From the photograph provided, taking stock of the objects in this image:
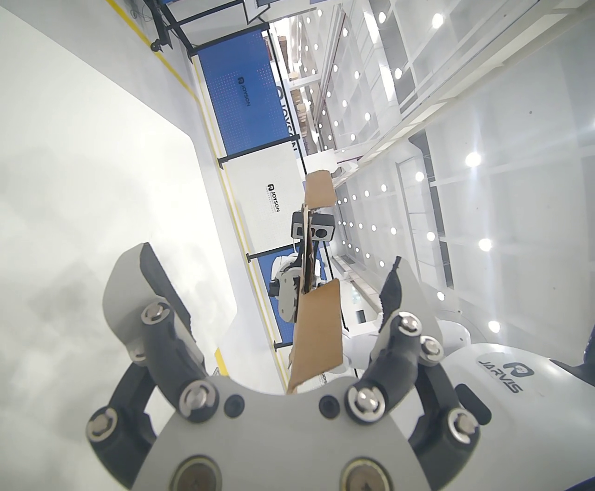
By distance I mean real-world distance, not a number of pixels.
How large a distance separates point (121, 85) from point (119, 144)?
149.9 cm

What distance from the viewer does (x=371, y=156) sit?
6.08 meters

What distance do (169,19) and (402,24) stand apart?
4.16 metres

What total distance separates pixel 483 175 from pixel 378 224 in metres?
3.21

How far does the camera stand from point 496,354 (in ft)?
1.05

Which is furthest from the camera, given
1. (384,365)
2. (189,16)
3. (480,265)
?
(480,265)

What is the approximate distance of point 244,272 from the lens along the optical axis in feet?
10.31

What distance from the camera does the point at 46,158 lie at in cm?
23.5

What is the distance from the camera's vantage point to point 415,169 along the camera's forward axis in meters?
5.26

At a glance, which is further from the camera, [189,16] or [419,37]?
[419,37]

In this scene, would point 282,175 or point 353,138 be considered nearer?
point 282,175

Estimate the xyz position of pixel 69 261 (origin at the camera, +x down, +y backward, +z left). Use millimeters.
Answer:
(13, -244, 249)

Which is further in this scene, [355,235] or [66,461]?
[355,235]

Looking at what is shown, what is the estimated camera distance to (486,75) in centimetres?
324.6

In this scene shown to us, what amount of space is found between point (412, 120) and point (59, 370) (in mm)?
5880

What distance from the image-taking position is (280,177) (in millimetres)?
3080

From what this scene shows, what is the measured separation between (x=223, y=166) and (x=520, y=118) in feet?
14.86

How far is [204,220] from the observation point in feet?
2.20

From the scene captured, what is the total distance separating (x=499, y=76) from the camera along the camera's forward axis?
3085 millimetres

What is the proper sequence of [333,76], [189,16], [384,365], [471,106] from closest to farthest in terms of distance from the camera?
[384,365], [189,16], [471,106], [333,76]

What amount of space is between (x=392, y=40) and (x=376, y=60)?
1.381 feet

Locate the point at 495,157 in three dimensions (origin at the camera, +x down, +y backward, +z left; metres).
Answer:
(-1.579, -3.558, -3.606)

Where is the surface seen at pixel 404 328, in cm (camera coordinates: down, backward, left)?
(2.6, -7.3, -4.0)
